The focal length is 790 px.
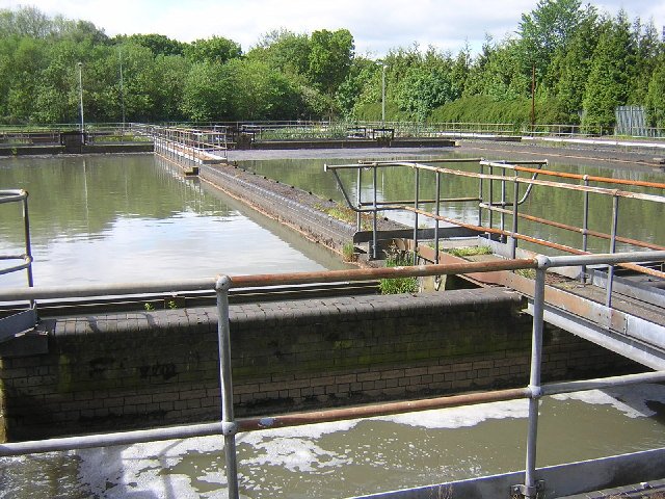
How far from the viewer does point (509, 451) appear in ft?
19.7

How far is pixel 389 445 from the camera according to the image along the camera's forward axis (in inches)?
242

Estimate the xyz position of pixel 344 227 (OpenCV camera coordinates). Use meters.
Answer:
(0.19, -0.36, 12.89)

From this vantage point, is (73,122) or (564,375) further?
(73,122)

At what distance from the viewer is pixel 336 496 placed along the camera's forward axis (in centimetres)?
533

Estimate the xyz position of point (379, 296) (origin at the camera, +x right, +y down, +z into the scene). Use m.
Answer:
(0.45, 0.45, 7.48)

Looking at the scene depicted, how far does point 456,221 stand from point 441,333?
216cm

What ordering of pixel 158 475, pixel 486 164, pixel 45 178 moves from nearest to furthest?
pixel 158 475, pixel 486 164, pixel 45 178

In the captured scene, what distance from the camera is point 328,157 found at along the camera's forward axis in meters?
37.1

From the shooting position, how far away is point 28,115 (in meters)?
63.9

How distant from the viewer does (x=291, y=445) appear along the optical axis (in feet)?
20.0

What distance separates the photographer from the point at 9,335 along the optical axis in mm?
6129

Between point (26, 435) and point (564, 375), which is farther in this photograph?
point (564, 375)

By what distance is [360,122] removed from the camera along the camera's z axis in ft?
224

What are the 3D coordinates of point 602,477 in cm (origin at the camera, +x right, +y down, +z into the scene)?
(126, 106, 369)

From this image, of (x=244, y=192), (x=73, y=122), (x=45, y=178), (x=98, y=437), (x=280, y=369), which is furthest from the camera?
(x=73, y=122)

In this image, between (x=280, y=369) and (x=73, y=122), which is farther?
(x=73, y=122)

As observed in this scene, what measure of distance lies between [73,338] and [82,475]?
1270 millimetres

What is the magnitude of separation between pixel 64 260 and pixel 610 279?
8909 mm

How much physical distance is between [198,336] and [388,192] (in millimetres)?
15666

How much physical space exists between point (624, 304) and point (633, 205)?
41.5 ft

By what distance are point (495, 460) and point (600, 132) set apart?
42.4 metres

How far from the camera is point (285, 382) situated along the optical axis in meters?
6.95
